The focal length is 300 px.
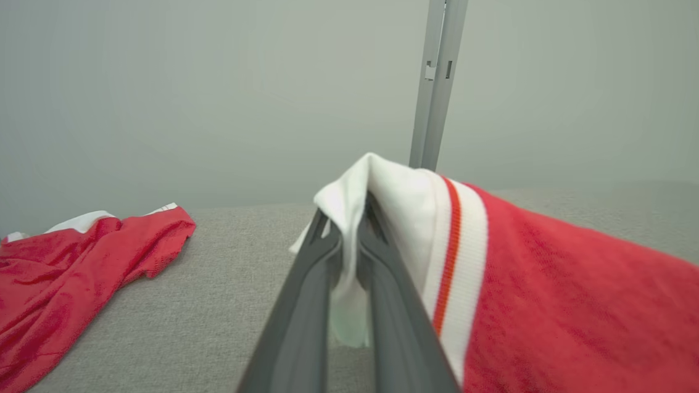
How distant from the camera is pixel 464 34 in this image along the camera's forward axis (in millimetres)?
573

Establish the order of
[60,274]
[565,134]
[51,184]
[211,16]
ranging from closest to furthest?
[60,274], [211,16], [51,184], [565,134]

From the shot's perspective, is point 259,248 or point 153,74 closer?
point 259,248

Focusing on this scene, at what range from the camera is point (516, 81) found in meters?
0.635

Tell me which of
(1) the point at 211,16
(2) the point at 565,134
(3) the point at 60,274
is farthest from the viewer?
(2) the point at 565,134

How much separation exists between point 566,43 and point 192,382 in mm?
812

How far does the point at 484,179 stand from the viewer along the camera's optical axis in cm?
75.4

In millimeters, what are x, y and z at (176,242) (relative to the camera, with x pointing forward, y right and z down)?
(282, -167, 45)

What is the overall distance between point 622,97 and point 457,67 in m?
0.419

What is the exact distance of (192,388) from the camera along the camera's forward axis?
183mm

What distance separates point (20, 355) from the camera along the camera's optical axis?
175mm

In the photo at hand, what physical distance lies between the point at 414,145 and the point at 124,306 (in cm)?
58.6

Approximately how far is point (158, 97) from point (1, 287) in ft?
1.412

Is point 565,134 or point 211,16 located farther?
point 565,134

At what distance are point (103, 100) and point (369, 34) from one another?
510 mm

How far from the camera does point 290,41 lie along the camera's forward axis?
0.523 metres

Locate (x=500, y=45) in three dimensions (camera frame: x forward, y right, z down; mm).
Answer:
(592, 300, -302)

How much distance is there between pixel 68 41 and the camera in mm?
460

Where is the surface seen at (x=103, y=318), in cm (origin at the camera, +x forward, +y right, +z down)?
(22.1, -18.9, 9.5)

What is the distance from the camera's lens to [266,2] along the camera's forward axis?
19.09 inches

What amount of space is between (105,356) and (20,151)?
0.627 meters

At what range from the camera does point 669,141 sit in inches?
30.06

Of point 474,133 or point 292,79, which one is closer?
point 292,79
